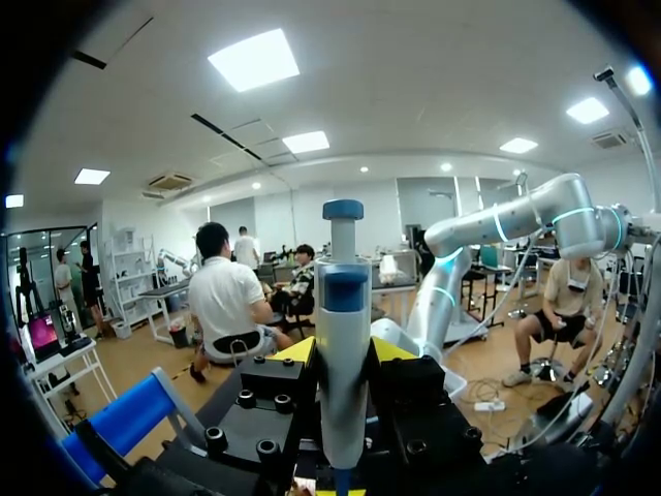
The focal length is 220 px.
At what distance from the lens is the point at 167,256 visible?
2.09m

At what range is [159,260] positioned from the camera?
204.8cm

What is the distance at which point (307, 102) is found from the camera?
1869 millimetres

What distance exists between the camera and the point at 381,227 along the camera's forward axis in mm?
5267

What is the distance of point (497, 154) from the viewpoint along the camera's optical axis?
3282mm

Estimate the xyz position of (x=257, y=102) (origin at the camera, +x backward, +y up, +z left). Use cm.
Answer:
(-167.1, 156.1, 83.7)

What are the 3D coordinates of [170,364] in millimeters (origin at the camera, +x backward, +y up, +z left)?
(-1758, -1231, 1987)

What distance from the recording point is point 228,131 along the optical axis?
6.831 ft

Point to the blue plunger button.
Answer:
(341, 210)

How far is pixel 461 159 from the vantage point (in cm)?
358.5

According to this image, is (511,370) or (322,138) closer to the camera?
(511,370)

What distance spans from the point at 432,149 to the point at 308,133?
7.564 ft

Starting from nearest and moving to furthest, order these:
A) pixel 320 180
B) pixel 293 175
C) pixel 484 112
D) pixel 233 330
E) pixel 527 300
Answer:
pixel 233 330 → pixel 484 112 → pixel 527 300 → pixel 293 175 → pixel 320 180

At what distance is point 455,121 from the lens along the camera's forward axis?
7.486ft

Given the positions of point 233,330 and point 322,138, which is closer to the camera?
point 233,330

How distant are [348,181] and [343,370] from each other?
5.47 meters

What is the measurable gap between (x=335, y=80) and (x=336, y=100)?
1.236ft

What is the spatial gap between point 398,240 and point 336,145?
291.0 centimetres
